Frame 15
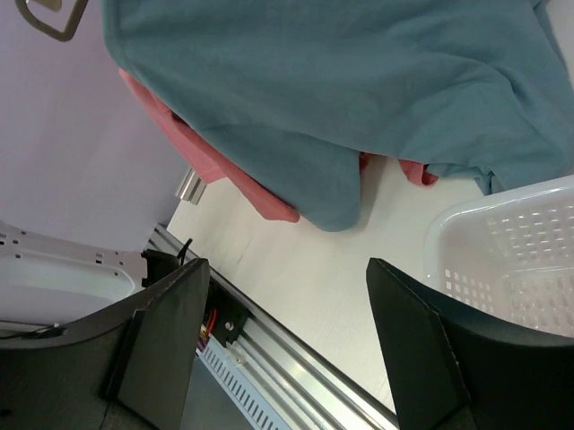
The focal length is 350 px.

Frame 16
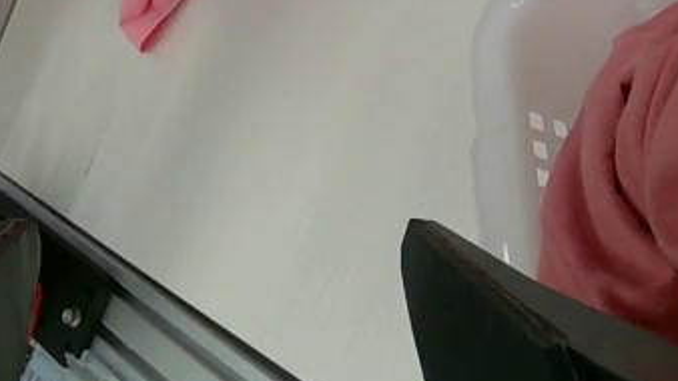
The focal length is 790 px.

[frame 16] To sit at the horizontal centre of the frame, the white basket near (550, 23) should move left.
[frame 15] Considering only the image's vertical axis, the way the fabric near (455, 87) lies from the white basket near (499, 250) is up.
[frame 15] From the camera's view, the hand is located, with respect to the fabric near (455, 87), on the left.
